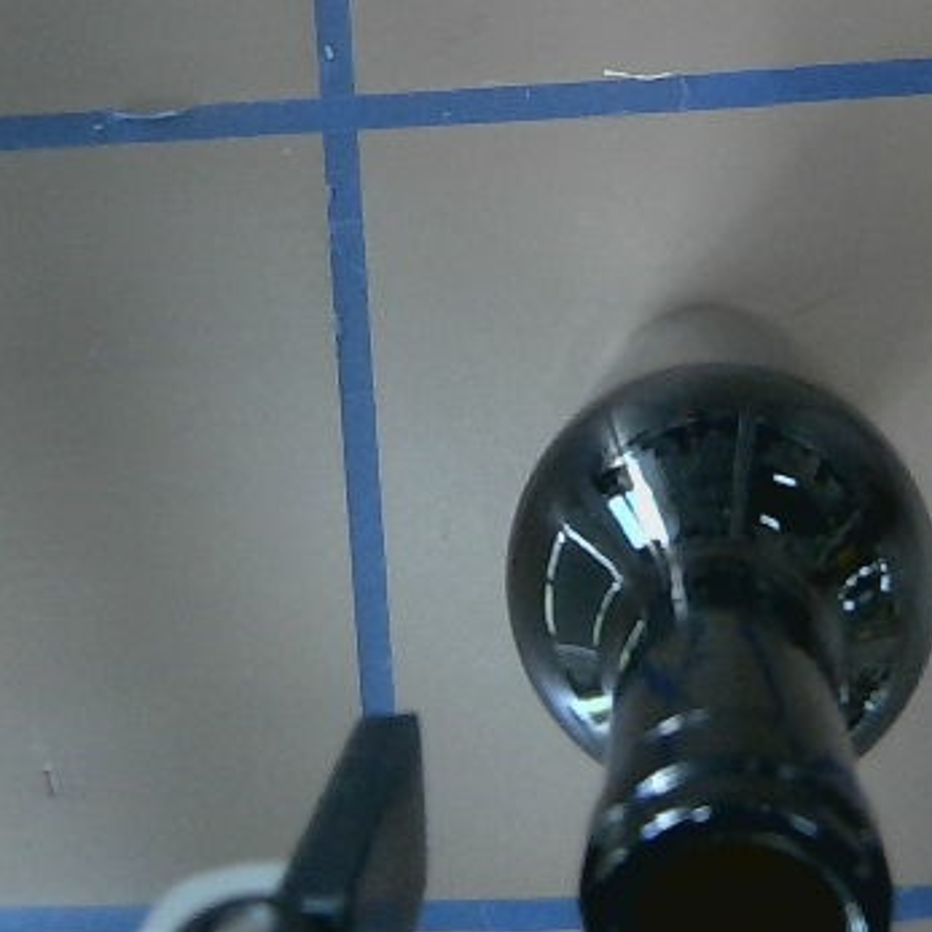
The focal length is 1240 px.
Input: I'm trying to aim at the bottle at <726, 584> — tell me the sideways and up/down shift. Report lengths in meters.
Output: Right 0.002 m, up 0.017 m.
Input: The bottle at <726, 584> — how far ahead of the fingertips along the approach axis, in meters?
Output: Approx. 0.018 m.
